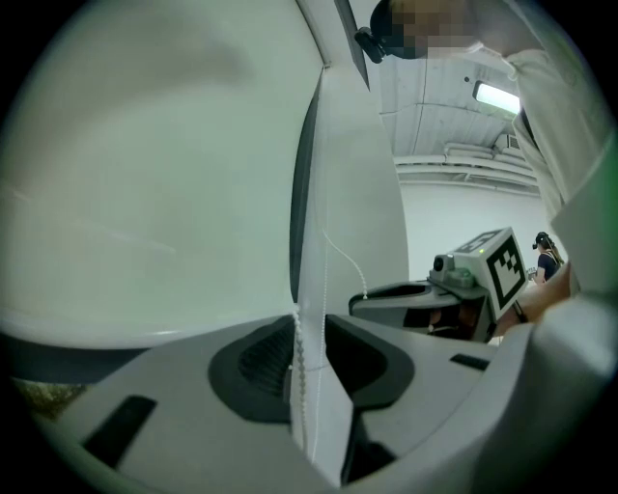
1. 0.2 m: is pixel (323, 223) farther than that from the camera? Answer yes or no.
yes
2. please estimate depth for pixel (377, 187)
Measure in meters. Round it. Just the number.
0.31
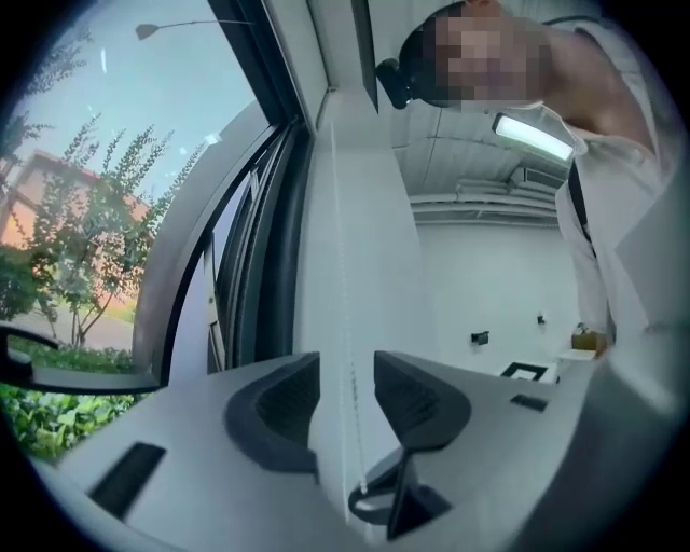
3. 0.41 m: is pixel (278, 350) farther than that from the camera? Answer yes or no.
no
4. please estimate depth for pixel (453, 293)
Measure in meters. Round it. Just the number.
1.67
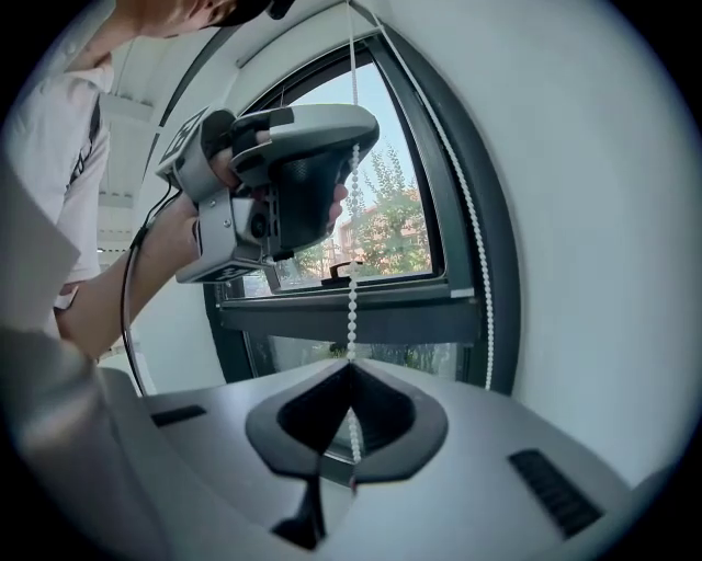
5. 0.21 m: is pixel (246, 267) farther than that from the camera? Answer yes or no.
no
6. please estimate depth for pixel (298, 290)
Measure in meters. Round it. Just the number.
0.65
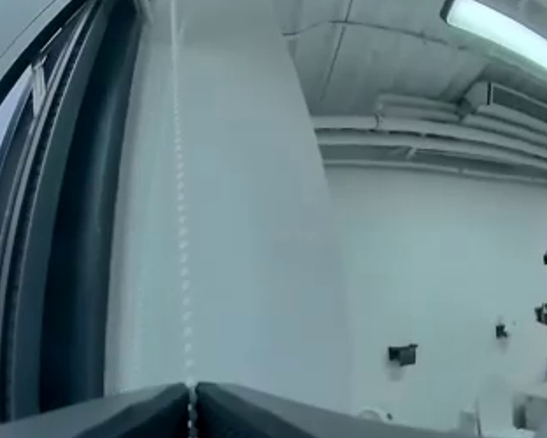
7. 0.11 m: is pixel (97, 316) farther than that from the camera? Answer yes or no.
yes
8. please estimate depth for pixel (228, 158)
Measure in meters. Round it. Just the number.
0.29
